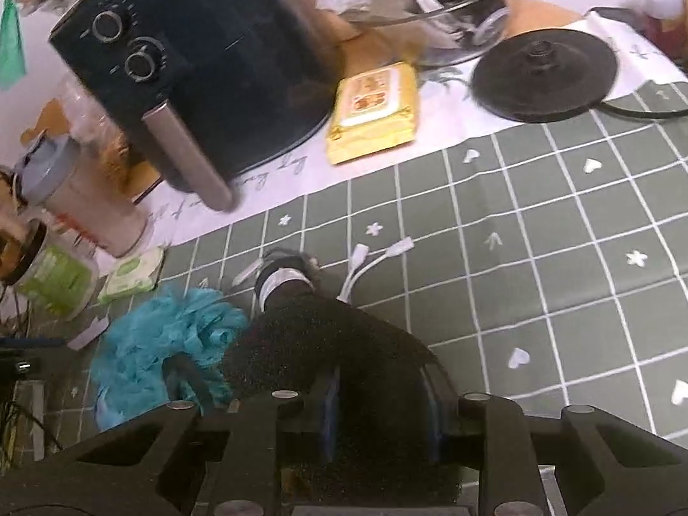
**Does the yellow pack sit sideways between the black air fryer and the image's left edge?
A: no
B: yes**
A

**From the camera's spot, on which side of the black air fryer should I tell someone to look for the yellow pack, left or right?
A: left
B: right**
B

